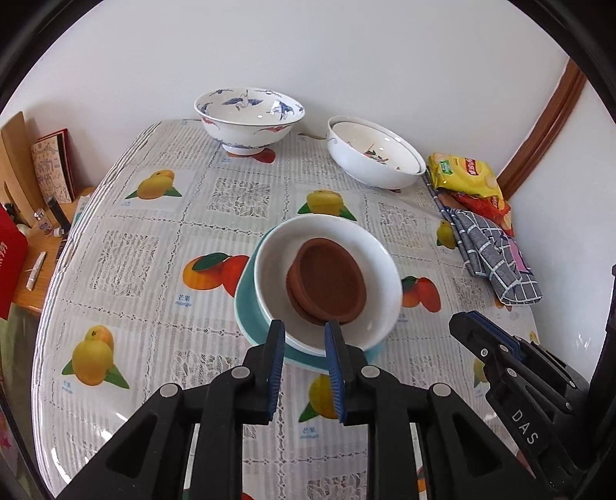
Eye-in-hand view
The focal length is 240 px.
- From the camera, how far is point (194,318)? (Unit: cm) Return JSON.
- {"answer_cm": 20.7}
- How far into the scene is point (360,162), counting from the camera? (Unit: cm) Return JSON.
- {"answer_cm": 32.7}
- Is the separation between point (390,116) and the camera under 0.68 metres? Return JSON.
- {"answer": true}
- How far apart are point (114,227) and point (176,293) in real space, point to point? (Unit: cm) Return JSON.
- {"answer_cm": 13.6}
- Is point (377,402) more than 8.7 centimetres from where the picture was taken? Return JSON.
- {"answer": false}
